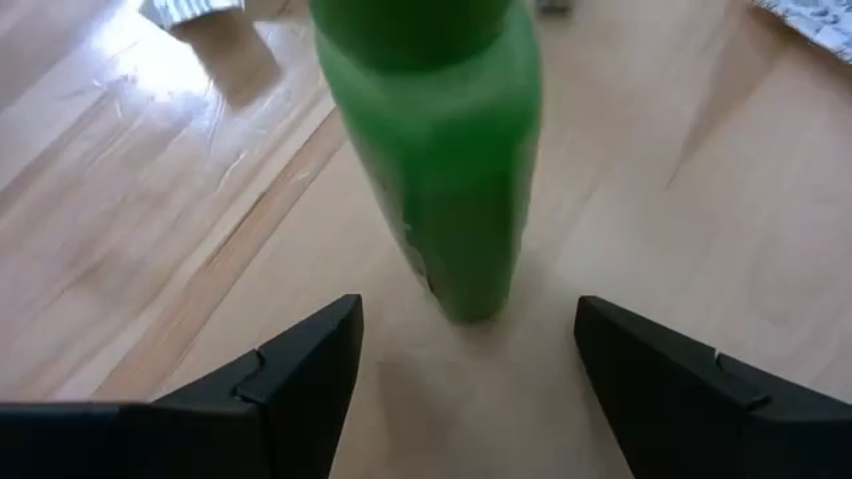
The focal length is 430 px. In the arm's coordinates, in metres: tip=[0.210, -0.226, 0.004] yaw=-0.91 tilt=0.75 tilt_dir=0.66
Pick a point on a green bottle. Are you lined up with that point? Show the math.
Green bottle: pixel (433, 148)
Where the gripper would land if lowered vertically: (468, 318)
Offset right in the image: about -0.010 m
Offset up in the image: about 0.005 m
Image right, in the arm's axes = (cos(yaw), sin(yaw)) = (cos(-0.91), sin(-0.91)) = (0.614, -0.790)
Image up, in the arm's axes = (-sin(yaw), cos(yaw)) = (0.790, 0.614)
Move = offset right * image right + offset up * image up = -0.010 * (0.614, -0.790) + 0.005 * (0.790, 0.614) = (-0.002, 0.011) m
Goal = tip + move = (0.210, -0.226) + (-0.002, 0.011) = (0.208, -0.215) m
Length of the move = sqrt((-0.002)^2 + 0.011^2) = 0.011 m
Lined up (within 0.02 m)? 0.011 < 0.02, so yes
